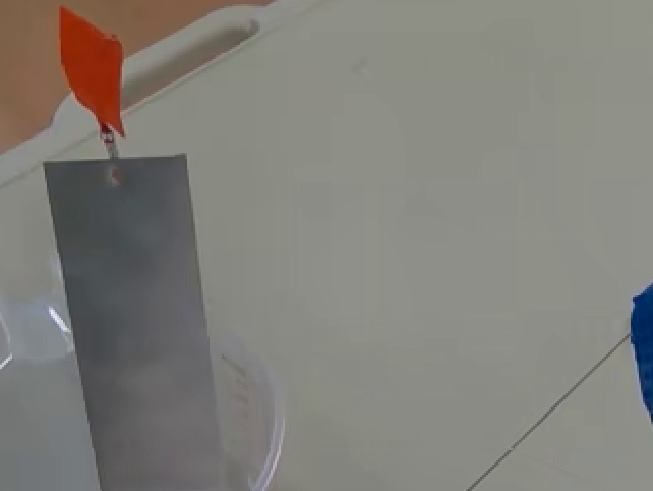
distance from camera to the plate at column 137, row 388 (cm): 26.6
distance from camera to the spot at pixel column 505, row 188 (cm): 39.6
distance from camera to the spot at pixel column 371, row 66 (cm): 44.3
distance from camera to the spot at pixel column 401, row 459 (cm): 32.0
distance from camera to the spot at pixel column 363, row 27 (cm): 46.0
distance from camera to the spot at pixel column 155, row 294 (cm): 25.6
